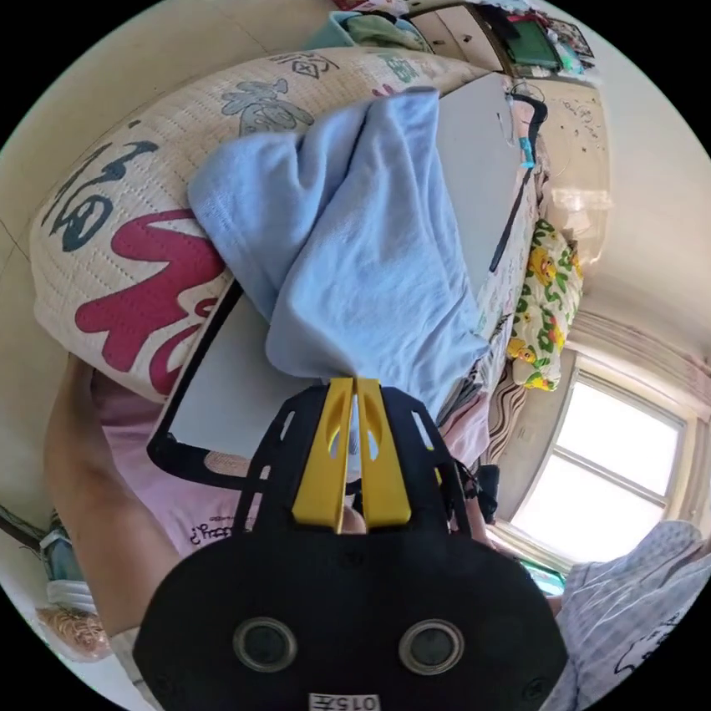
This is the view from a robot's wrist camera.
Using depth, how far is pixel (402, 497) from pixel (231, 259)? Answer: 17.6 centimeters
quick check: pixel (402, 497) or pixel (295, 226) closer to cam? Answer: pixel (402, 497)
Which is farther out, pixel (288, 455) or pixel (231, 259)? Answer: pixel (231, 259)
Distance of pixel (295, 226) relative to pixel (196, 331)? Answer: 10.6 centimeters
